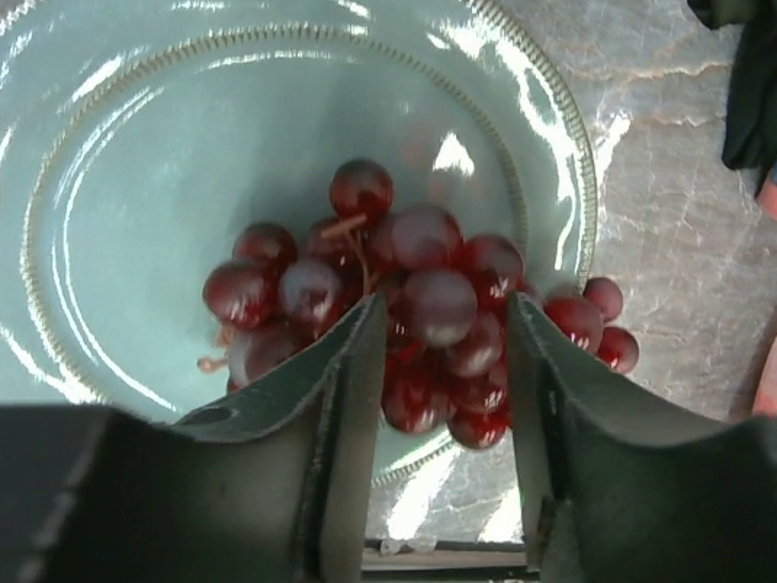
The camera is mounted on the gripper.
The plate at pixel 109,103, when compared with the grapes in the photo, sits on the left.
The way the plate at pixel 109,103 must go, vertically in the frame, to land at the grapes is down.
